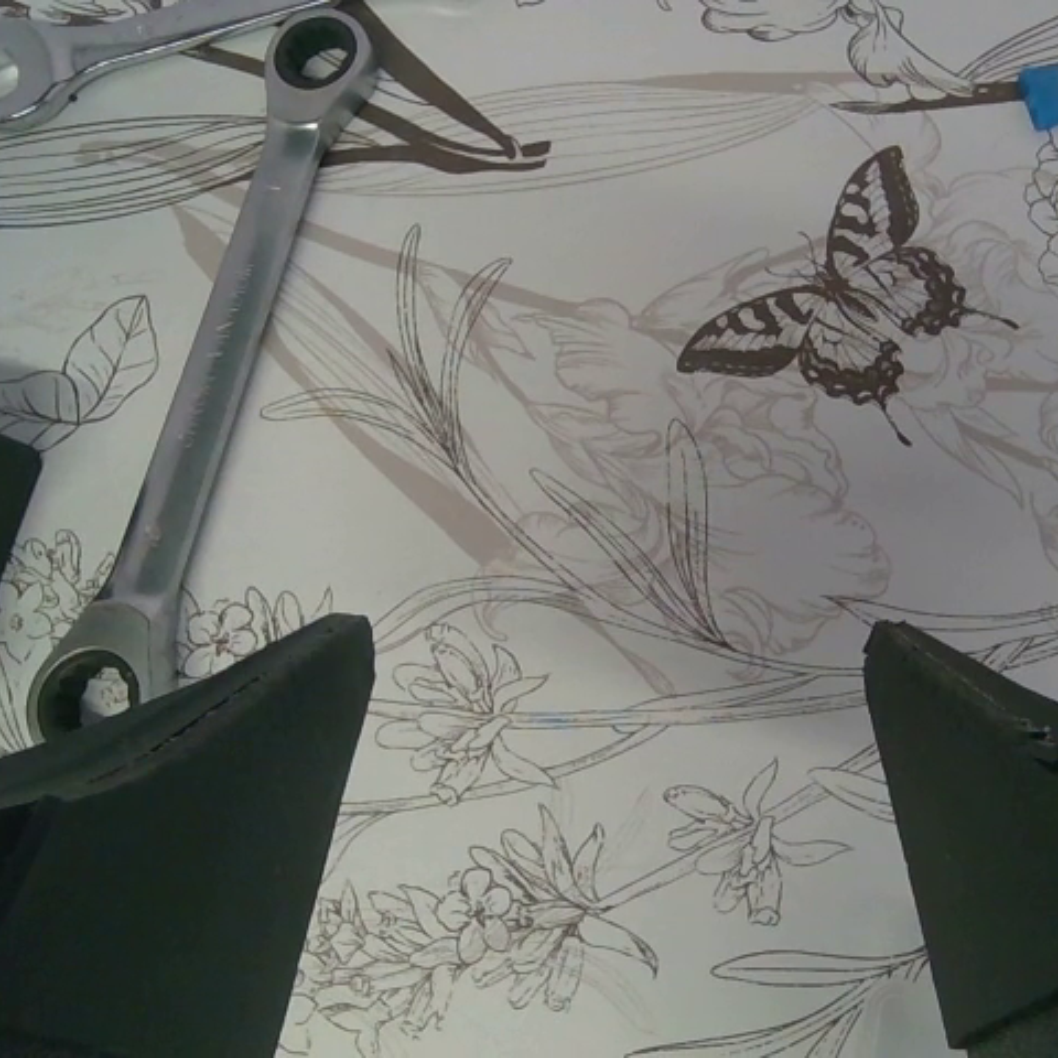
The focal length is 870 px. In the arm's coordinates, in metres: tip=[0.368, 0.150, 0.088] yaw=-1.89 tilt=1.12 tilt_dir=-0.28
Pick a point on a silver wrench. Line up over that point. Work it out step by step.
Silver wrench: pixel (122, 633)
Spot straight below the gripper: (631, 675)
Gap right in the image ≈ -0.134 m
Gap up in the image ≈ 0.010 m
Image right, in the arm's axes = (cos(yaw), sin(yaw)) = (cos(-1.89), sin(-1.89)) = (-0.314, -0.949)
Image up, in the arm's axes = (-sin(yaw), cos(yaw)) = (0.949, -0.314)
Move = gap right × image right + gap up × image up = -0.134 × (-0.314, -0.949) + 0.010 × (0.949, -0.314) = (0.052, 0.124) m
Target = tip + move = (0.368, 0.150) + (0.052, 0.124) = (0.420, 0.274) m
Distance to move = √(0.052² + 0.124²) = 0.134 m
Lined up to begin with (within 0.02 m)? 0.134 ≥ 0.02, so no
